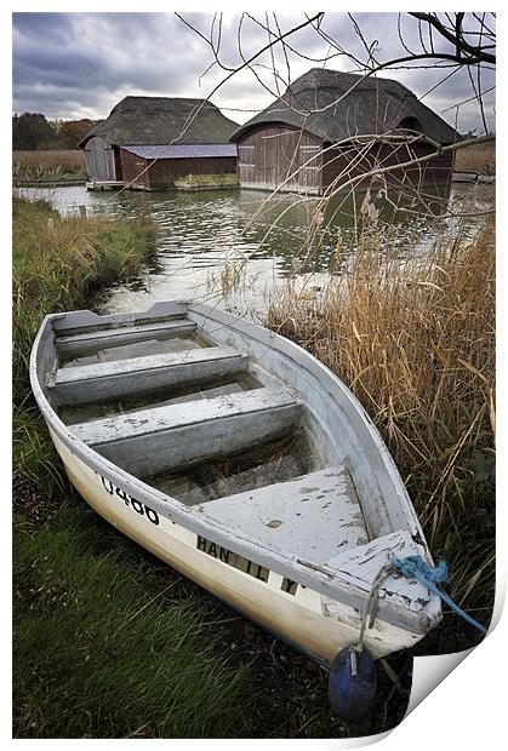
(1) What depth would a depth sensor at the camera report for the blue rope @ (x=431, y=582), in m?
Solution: 2.27 metres
